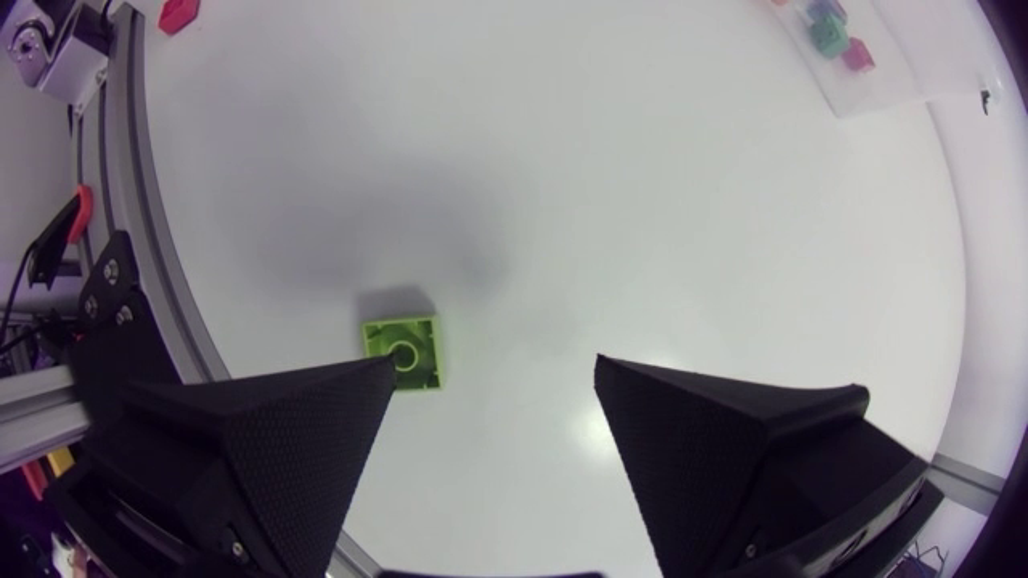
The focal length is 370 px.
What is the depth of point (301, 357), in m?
0.165
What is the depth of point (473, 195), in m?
0.169
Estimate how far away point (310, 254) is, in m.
0.166
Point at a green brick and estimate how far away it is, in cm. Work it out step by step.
Pixel: (402, 349)
Opposite edges: (398, 319), (405, 390)
Size in pixels = √((405 - 398)² + (390 - 319)²) = 71 px
Actual size ≈ 3.1 cm
Depth = focal length · actual size / size in pixels = 370 · 3.1 / 71 = 16.2 cm
